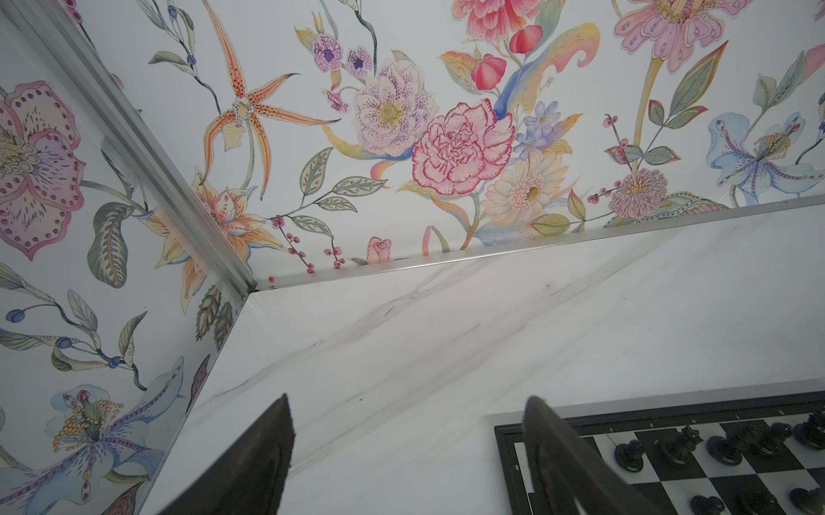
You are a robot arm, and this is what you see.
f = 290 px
Q1. Straight-line distance from the fingertips of the gripper to the board near 666,483: greater than 450 millimeters?
(A) Yes
(B) No
A1. B

Q2. Hey, is the black pawn near 726,449 at most 600 millimeters away from the gripper's fingertips if you measure in a straight line?
(A) No
(B) Yes
A2. B

